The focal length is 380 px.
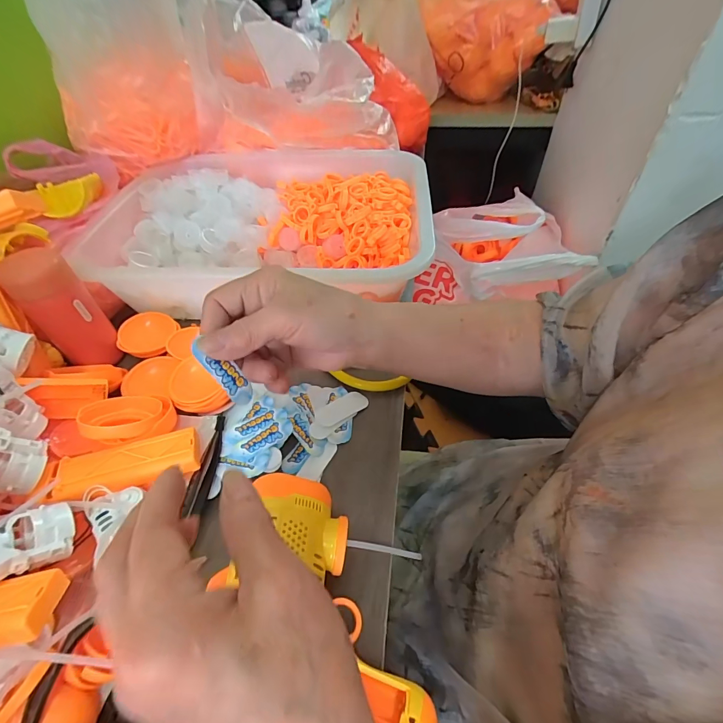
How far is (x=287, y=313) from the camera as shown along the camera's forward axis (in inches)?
8.95

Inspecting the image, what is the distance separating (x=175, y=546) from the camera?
0.456 feet

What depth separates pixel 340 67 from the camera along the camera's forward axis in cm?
51.2

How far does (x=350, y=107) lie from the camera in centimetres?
48.2

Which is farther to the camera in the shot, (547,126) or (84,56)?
(547,126)

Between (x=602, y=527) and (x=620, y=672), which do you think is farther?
(x=602, y=527)

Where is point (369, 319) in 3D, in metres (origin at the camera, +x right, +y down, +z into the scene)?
(0.005, -0.026, 0.240)

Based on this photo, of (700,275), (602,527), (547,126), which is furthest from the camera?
(547,126)

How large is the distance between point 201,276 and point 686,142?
57.8cm

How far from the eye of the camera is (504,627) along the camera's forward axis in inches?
9.05

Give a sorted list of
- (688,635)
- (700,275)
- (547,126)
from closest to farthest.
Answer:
(688,635)
(700,275)
(547,126)

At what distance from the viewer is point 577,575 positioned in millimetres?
178

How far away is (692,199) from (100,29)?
72.2 centimetres

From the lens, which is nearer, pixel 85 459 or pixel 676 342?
pixel 676 342

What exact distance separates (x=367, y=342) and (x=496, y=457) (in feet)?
0.748

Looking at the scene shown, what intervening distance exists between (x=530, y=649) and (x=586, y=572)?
0.074m

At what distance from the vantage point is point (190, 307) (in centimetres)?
41.6

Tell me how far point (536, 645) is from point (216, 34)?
2.768 ft

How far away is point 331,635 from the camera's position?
5.09 inches

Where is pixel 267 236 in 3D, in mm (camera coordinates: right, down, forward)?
(-115, -153, 466)

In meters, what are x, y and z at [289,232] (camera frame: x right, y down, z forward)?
(-0.087, -0.156, 0.460)

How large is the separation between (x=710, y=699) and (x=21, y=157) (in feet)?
2.399

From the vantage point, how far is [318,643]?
0.411ft
